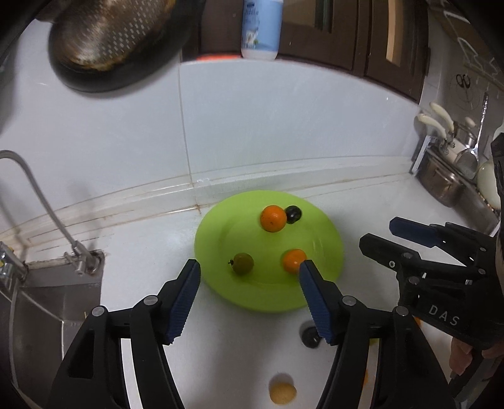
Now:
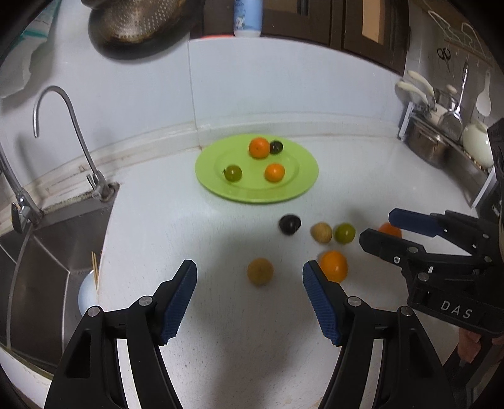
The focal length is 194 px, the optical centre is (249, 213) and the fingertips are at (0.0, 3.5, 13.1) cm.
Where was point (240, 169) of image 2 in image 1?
[251, 257]
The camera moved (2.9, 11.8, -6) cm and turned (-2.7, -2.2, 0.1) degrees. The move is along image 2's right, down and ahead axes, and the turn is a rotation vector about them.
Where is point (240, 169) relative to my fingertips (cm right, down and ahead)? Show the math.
In image 1: (251, 257)
Lens distortion: small
With the camera's turn undone = (251, 257) rotated by (2.7, 2.2, -0.1) degrees = (258, 248)
Parallax in y = 248 − 169 = 79 px
Pixels from centre = 248 − 213 = 35 px
Depth = (focal length × move down − pixels from centre × move ahead) ÷ parallax = (194 × 11.8 − 35 × (-6)) ÷ 79 = (2289.2 − (-210)) ÷ 79 = 2499.2 ÷ 79 = 31.6 cm
Right of the camera = (x − centre x) × depth ÷ focal length = (240 − 249) × 31.6 ÷ 194 = -1.5 cm
Down from the camera = (y − centre y) × depth ÷ focal length = (169 − 213) × 31.6 ÷ 194 = -7.2 cm
Offset = (right, down, depth) − fingertips = (-1.5, -7.2, 31.6) − (0.0, 3.5, 13.1) = (-1.5, -10.7, 18.5) cm
Between the fingers? no
